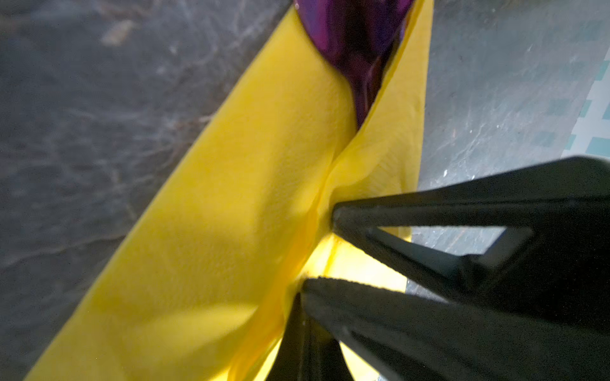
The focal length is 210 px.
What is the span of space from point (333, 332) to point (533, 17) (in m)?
0.219

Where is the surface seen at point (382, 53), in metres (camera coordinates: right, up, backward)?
(0.025, 0.042, -0.073)

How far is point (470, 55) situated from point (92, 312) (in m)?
0.178

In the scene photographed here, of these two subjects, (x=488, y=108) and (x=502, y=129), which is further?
(x=502, y=129)

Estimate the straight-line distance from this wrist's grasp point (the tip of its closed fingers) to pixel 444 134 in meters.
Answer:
0.115

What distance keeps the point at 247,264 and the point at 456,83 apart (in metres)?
0.132

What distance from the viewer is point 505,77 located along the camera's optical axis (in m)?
0.148

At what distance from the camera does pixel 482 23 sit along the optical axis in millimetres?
110

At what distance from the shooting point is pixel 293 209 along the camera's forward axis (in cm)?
7.4

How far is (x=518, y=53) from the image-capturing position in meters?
0.146

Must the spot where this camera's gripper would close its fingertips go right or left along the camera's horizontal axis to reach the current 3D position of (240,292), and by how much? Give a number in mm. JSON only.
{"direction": "left", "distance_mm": 23}

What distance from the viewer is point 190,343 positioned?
6.7 cm

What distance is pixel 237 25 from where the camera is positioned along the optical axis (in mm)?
51

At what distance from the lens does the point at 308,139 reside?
0.227ft

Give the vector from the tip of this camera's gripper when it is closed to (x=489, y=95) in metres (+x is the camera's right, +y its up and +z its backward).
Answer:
(0.121, 0.106, -0.047)

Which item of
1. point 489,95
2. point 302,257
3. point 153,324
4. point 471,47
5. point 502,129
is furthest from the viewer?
point 502,129

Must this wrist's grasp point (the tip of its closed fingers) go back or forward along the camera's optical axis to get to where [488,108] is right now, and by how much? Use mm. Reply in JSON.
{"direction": "forward", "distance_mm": 53}

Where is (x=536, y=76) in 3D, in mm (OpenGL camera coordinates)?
(195, 86, -182)

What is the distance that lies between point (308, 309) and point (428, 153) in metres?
0.099

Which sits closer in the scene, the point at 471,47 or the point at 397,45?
the point at 397,45

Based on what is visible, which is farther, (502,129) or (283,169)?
(502,129)

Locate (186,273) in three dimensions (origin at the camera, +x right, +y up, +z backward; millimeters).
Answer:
(-35, -24, -60)

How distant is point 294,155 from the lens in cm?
6.8

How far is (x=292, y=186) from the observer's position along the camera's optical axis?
0.071m

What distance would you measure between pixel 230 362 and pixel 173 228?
0.057 meters

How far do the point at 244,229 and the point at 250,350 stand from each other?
0.048 meters

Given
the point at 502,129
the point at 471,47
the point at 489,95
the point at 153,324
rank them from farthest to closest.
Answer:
the point at 502,129, the point at 489,95, the point at 471,47, the point at 153,324
